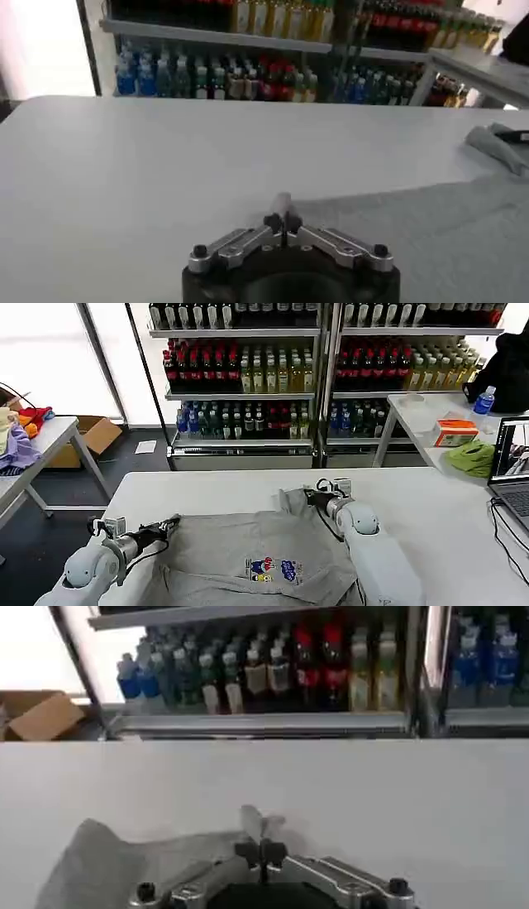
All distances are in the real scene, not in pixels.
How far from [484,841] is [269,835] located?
0.12 meters

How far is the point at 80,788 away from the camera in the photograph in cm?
30.6

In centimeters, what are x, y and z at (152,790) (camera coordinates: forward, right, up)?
(28.8, -8.5, -2.5)

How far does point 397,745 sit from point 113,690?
2.01 m

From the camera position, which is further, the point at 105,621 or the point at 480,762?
the point at 105,621

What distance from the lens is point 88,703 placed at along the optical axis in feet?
6.97

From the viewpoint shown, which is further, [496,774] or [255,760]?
[255,760]

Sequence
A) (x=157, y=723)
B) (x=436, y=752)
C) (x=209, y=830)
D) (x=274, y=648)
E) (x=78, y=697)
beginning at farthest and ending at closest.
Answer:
(x=78, y=697)
(x=157, y=723)
(x=274, y=648)
(x=436, y=752)
(x=209, y=830)

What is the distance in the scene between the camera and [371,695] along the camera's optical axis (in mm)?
1065

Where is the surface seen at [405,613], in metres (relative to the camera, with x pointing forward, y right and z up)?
(1.095, 0.392, 0.402)

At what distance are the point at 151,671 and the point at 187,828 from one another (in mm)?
1039

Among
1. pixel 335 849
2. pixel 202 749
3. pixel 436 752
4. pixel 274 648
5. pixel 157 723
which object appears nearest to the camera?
pixel 335 849

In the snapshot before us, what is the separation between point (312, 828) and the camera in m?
0.23

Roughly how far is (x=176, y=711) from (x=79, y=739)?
1016 millimetres

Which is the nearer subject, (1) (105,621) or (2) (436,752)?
(2) (436,752)

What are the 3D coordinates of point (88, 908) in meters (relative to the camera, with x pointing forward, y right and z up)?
(0.205, -0.097, -0.083)

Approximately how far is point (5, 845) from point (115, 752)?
0.378ft

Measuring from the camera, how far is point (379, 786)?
25.4cm

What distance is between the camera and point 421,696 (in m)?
0.97

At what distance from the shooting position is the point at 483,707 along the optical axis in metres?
0.98

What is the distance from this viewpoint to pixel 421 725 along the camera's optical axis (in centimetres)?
100.6

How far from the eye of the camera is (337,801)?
24.8cm

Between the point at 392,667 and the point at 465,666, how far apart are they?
0.17 meters
